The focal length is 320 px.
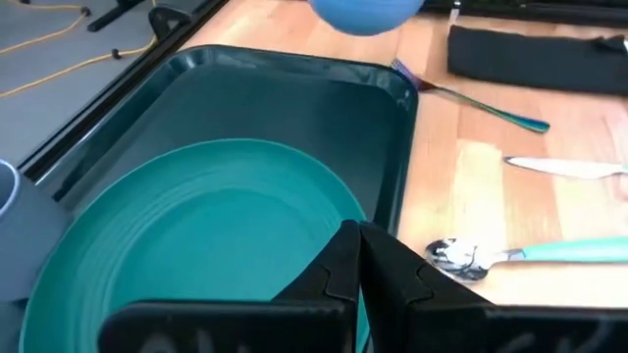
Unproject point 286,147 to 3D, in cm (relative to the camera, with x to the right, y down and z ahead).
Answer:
(-3.0, -3.2, 31.1)

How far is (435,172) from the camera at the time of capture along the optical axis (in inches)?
13.40

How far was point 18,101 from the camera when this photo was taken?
7.176ft

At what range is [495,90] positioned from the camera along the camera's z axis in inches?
16.70

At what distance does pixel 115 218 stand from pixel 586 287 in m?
0.407

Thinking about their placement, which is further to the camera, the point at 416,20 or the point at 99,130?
the point at 416,20

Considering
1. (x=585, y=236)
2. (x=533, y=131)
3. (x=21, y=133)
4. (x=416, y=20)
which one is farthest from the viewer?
(x=21, y=133)

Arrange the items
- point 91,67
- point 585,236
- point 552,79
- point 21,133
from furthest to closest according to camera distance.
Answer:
point 91,67 → point 21,133 → point 552,79 → point 585,236

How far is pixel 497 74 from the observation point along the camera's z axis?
0.439 m

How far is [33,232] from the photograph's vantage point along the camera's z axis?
23.6cm

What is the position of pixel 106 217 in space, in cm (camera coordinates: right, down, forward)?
(-18.7, 3.3, 28.0)

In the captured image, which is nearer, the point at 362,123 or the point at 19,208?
the point at 19,208

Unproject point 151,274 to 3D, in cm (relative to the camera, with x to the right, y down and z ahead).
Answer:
(-14.2, 8.1, 27.1)

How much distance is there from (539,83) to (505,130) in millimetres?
114

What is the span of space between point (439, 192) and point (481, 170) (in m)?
0.059

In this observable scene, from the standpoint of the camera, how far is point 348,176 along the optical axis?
33.9 cm

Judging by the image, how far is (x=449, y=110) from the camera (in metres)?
0.402

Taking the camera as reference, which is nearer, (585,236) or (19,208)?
(19,208)

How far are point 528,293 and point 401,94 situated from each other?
26.5 cm

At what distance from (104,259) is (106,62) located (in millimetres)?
2846

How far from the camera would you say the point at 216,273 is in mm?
272

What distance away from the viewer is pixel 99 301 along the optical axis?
0.258 meters

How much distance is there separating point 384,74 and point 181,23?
14.65 inches
